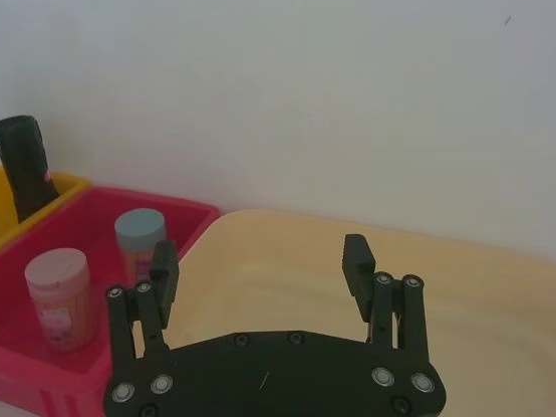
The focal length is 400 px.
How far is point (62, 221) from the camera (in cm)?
44.2
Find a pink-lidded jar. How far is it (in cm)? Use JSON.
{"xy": [58, 278], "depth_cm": 32.2}
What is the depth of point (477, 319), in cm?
38.2
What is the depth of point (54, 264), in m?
0.336
